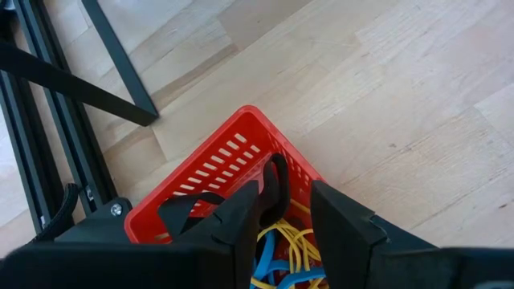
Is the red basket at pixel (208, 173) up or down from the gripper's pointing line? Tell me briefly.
You'd move down.
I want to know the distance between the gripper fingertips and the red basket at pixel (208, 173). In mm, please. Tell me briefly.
Estimated at 84 mm.
